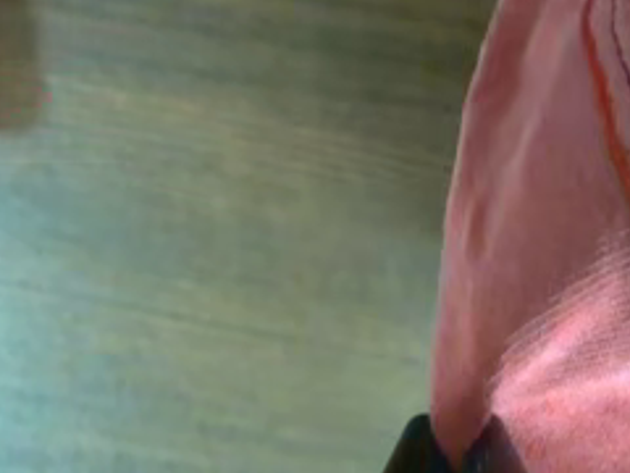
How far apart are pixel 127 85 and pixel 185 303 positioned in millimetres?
56

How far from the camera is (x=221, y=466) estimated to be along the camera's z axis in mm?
238

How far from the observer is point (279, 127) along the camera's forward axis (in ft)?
0.67

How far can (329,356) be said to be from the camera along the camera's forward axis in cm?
22.4

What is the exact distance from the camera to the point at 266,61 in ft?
0.66

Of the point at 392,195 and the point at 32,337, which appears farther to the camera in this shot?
the point at 32,337

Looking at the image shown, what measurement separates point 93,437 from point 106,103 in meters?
0.09

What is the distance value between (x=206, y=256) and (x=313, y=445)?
59 millimetres

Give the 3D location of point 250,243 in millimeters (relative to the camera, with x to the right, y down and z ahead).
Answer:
(-15, 1, 215)

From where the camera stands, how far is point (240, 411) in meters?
0.23

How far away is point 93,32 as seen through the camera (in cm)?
20.2

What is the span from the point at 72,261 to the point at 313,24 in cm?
8.3

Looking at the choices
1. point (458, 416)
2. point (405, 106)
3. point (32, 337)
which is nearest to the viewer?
point (458, 416)

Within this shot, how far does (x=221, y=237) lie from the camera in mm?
216

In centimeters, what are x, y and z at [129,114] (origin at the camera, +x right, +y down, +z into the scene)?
(-4.2, -2.9, 20.7)

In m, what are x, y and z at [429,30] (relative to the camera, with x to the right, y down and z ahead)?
(0.026, -0.048, 0.193)

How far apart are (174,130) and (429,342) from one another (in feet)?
0.27

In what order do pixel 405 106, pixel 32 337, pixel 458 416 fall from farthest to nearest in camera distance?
pixel 32 337, pixel 405 106, pixel 458 416

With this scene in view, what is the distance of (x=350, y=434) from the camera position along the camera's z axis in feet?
0.76

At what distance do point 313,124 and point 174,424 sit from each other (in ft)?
0.29

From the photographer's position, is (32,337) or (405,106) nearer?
(405,106)

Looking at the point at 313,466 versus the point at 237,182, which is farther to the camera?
the point at 313,466

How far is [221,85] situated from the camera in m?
0.20
